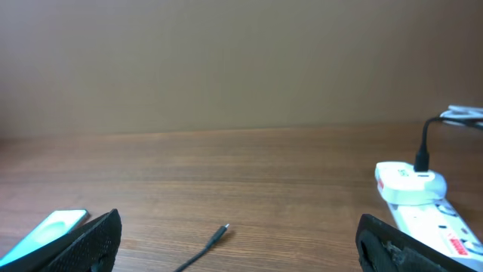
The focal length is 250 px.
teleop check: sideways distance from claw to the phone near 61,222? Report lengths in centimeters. left 28.5
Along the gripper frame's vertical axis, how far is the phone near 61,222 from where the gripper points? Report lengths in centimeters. down 21.6
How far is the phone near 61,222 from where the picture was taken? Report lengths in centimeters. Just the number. 38.6
